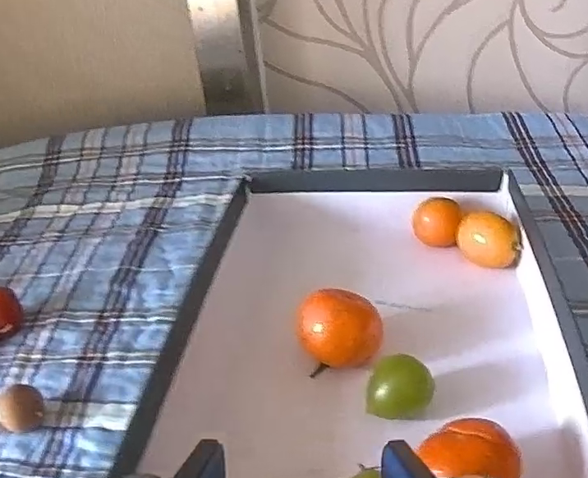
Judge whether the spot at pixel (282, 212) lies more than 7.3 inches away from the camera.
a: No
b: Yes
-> b
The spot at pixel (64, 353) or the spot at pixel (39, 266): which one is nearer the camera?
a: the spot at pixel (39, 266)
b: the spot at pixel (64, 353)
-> b
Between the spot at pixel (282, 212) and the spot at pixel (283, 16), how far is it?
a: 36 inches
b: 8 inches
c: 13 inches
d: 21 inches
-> c
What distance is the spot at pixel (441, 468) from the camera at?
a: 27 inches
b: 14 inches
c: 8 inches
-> c
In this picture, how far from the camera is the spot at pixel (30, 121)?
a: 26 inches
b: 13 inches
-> a
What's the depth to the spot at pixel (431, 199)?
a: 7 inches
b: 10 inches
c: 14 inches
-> c
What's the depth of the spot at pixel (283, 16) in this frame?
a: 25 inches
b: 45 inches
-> a
